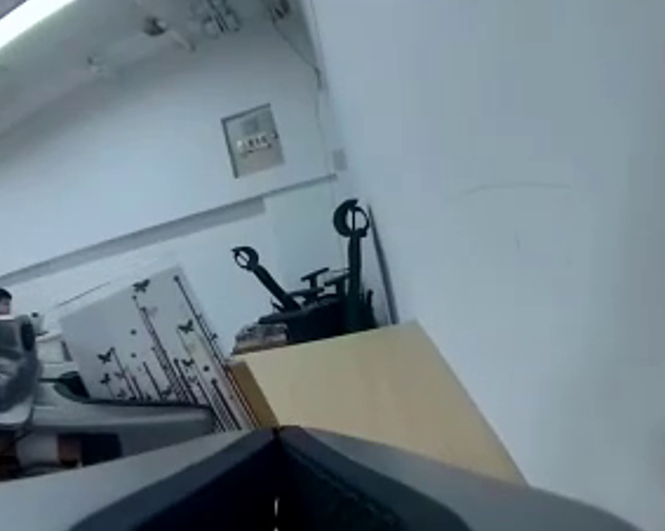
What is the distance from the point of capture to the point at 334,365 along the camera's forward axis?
2.574 feet

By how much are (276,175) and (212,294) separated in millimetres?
1218

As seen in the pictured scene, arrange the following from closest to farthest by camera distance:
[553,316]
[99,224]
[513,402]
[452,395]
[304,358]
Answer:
[553,316], [513,402], [452,395], [304,358], [99,224]

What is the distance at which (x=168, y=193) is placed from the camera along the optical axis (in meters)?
2.90

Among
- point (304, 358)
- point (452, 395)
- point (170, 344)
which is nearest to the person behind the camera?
point (170, 344)

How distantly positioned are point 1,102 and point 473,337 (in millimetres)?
4369

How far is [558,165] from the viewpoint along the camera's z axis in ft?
0.64

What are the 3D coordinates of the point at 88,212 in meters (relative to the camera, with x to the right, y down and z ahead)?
(-2.354, -0.513, 2.931)

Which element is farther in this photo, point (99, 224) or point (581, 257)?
point (99, 224)

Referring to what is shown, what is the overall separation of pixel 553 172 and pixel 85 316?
29.5cm

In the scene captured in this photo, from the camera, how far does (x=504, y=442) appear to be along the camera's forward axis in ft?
1.32

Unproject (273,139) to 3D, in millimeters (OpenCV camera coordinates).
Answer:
(-473, -1049, 2819)

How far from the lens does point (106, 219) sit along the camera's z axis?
2.94 meters

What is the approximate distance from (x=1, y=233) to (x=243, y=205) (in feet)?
9.57

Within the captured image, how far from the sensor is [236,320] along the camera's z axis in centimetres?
311.1

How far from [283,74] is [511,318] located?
9.780 ft

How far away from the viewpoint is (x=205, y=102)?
2.78m

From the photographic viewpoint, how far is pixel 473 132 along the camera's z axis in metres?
0.31

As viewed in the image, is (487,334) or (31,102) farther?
(31,102)

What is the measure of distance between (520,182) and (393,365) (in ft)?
1.76

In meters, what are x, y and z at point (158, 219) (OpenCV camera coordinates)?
(-1.560, -0.415, 2.942)

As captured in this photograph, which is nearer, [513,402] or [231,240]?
[513,402]

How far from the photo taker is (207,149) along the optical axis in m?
2.84
